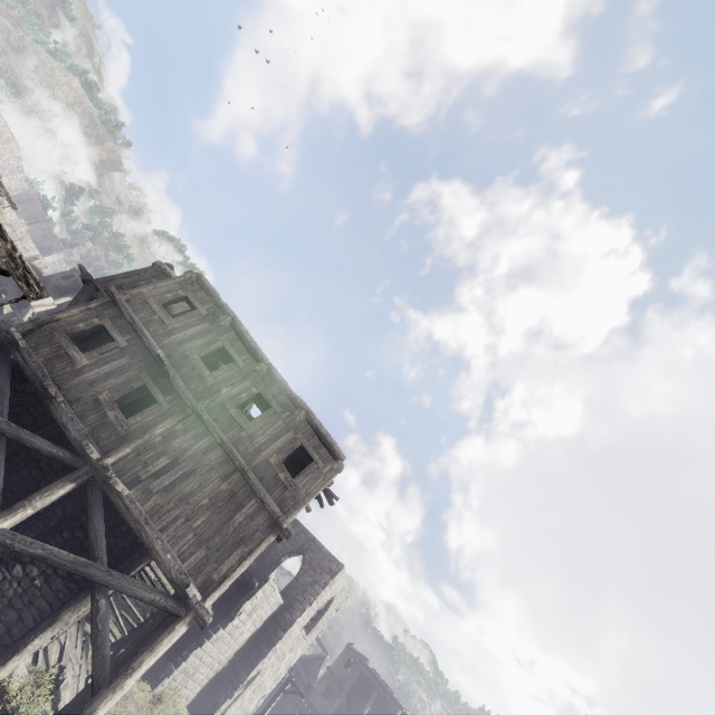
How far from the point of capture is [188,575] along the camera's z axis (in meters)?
9.45

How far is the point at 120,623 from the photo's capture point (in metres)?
15.5

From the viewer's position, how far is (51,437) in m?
11.2

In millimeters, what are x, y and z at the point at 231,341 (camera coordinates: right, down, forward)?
(-4546, -586, 12930)

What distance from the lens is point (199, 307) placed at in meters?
12.8

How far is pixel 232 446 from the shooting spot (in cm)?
1128

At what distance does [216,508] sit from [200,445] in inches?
75.8

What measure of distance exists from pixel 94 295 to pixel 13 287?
26497 millimetres

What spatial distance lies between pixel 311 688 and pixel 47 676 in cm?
3346

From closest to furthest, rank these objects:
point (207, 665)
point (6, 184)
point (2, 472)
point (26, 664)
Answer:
1. point (2, 472)
2. point (26, 664)
3. point (207, 665)
4. point (6, 184)

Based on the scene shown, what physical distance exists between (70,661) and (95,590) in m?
6.58

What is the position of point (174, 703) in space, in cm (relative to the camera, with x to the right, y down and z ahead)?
(-909, 1720, 1778)

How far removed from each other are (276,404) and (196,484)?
343cm

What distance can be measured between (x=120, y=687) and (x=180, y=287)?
11108 mm

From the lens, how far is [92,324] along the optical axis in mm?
11047

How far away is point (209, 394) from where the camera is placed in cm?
1170

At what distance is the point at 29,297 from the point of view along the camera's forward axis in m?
3.71

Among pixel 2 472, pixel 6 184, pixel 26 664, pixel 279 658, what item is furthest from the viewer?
pixel 6 184

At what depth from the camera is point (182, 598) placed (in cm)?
920

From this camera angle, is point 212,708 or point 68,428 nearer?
point 68,428

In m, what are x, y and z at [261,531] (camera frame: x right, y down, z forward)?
(-2.84, 5.16, 10.62)

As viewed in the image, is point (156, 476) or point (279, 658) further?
point (279, 658)

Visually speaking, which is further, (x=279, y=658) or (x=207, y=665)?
(x=279, y=658)
